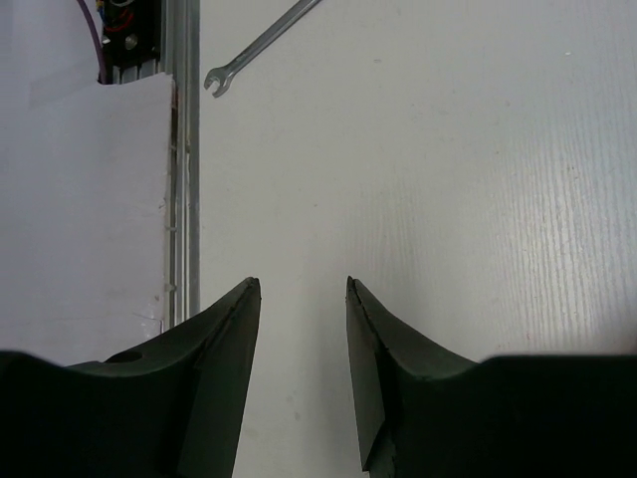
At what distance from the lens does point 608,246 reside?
27.1 cm

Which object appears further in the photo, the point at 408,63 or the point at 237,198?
the point at 237,198

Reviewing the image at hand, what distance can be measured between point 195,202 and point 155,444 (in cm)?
38.5

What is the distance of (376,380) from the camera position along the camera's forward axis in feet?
0.252

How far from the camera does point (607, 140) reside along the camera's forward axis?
279 millimetres

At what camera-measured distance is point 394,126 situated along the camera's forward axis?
34.4cm

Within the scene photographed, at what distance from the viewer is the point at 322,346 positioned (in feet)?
1.130

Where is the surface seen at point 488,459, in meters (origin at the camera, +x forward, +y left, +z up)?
(0.036, -0.016, -0.020)

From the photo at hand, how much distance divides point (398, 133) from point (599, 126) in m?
0.148

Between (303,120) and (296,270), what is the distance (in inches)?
5.73

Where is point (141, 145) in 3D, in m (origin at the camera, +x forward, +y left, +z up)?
(0.457, 0.209, 0.117)

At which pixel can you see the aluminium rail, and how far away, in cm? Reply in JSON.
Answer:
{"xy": [181, 149], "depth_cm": 44.0}

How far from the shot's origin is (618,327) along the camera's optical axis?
0.263 m

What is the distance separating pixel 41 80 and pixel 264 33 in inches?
14.71

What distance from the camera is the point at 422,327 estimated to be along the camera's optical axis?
0.313 m

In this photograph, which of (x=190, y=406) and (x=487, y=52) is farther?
(x=487, y=52)

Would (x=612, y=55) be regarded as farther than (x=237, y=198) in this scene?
No

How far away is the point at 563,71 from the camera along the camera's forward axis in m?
0.296
